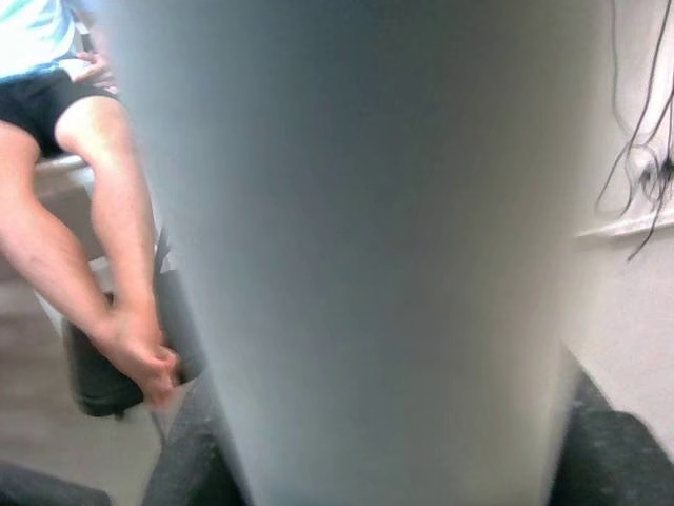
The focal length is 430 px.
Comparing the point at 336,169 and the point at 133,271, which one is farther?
the point at 133,271

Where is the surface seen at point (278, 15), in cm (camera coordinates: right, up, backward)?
(-0.6, 2.3, -4.1)

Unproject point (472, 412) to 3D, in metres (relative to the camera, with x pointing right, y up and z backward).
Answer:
(0.018, -0.022, -0.058)

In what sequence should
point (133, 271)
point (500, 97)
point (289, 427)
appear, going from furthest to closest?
point (133, 271) → point (289, 427) → point (500, 97)

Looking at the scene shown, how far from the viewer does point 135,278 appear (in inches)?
31.27

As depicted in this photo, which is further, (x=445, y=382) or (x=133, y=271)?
(x=133, y=271)

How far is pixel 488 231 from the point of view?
0.05 m

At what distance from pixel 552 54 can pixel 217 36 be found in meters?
0.03

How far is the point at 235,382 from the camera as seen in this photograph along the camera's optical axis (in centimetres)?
6.3

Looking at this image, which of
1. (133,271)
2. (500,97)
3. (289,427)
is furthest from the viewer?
(133,271)

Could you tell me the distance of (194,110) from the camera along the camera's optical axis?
0.05 meters

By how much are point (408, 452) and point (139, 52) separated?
6.1 centimetres

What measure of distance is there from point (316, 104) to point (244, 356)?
36 millimetres

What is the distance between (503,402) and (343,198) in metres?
0.04

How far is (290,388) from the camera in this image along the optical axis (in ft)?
0.20

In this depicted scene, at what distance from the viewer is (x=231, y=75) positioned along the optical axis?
4.5 cm

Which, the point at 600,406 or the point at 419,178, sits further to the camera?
the point at 600,406

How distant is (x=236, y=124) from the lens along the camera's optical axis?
0.05 metres

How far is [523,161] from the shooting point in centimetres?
4.5

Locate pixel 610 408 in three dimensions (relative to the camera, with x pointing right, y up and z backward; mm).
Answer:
(42, -25, -67)

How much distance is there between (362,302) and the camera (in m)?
0.05

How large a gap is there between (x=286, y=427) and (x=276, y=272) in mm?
26
